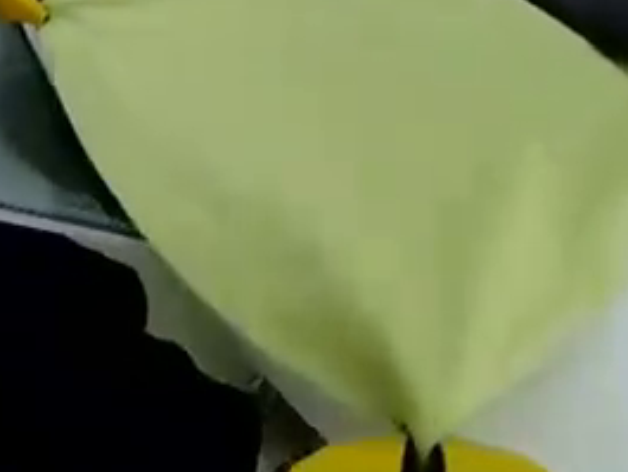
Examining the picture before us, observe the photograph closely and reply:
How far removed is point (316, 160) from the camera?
18.9cm

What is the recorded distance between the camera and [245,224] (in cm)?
17.6

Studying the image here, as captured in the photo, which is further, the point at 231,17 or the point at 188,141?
the point at 231,17

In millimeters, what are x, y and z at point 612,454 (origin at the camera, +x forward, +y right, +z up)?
(134, 95, -76)

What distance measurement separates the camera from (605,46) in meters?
0.197

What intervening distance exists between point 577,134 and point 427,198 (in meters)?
0.068

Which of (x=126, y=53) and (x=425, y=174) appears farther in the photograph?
(x=126, y=53)

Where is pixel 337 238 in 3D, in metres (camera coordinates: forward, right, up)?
(0.162, 0.008, -0.001)

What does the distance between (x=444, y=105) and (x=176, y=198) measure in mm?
114

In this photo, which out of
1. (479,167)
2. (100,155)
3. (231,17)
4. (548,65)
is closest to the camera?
(479,167)

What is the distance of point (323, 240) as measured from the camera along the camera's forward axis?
0.534 ft

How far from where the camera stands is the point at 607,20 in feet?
0.647

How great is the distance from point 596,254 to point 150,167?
0.583 ft

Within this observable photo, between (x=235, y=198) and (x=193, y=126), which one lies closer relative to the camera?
(x=235, y=198)

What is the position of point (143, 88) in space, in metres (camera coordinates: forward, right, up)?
(0.237, -0.089, 0.072)

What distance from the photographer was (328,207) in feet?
0.566

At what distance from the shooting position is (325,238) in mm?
163

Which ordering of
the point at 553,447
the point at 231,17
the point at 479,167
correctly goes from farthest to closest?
the point at 231,17, the point at 479,167, the point at 553,447

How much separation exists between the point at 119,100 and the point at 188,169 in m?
0.072

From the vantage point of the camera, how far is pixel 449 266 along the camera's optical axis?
147 mm

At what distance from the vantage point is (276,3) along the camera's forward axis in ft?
0.829

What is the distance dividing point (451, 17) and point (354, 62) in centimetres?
5.4

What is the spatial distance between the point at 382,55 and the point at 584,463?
18.7cm
